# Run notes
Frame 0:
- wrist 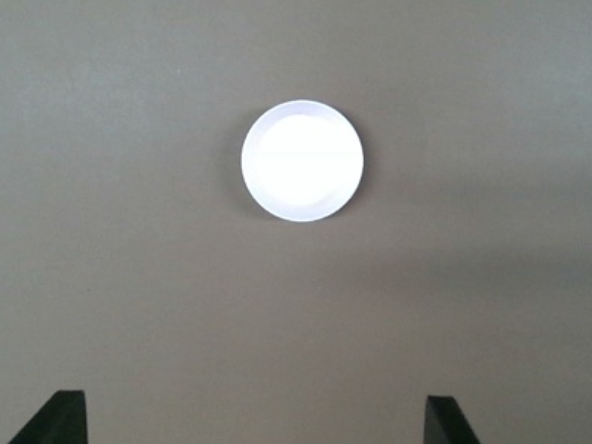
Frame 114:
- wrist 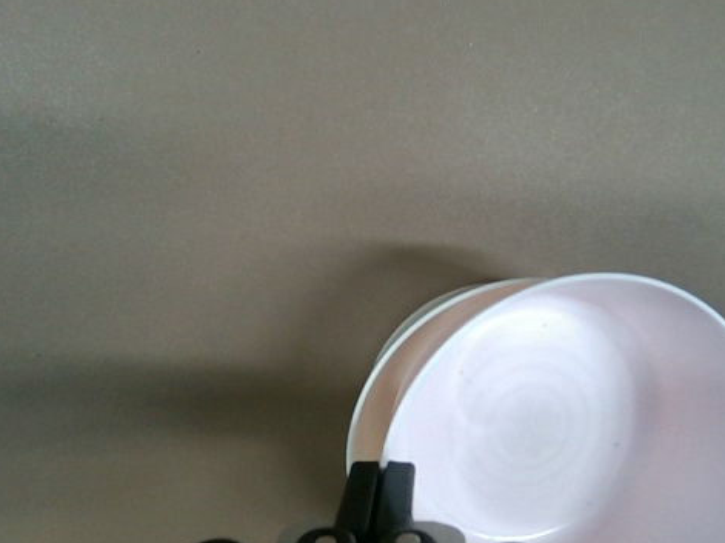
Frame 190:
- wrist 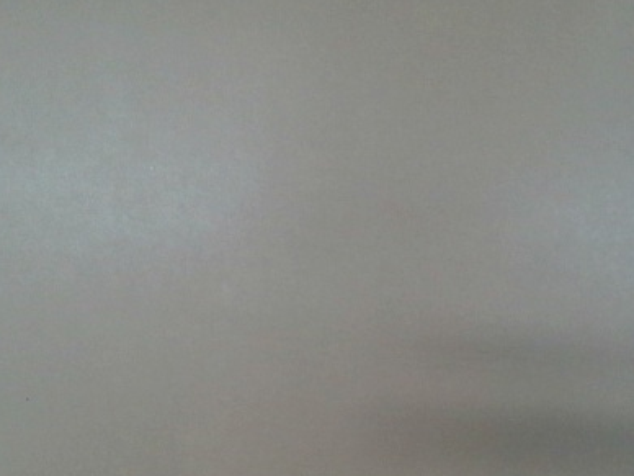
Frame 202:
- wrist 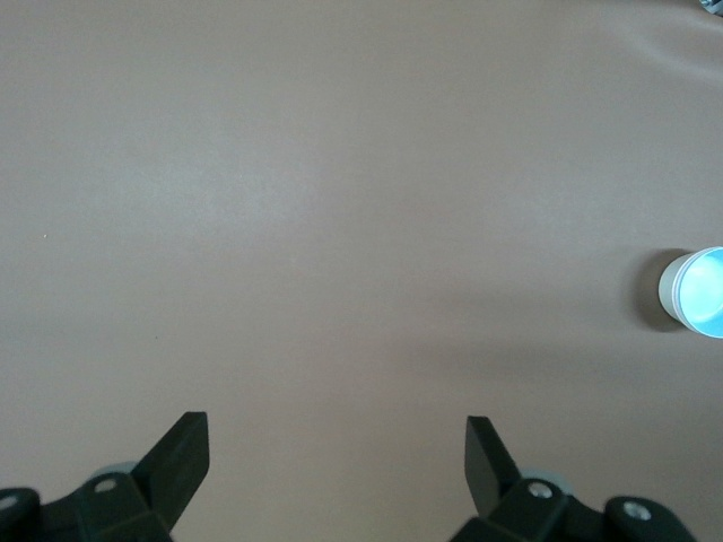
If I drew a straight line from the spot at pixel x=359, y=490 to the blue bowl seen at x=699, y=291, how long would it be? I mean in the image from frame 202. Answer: 0.553 m.
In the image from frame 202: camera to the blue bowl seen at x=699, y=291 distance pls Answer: 0.600 m.
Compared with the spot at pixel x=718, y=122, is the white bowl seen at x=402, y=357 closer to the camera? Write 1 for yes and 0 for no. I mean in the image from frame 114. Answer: 1
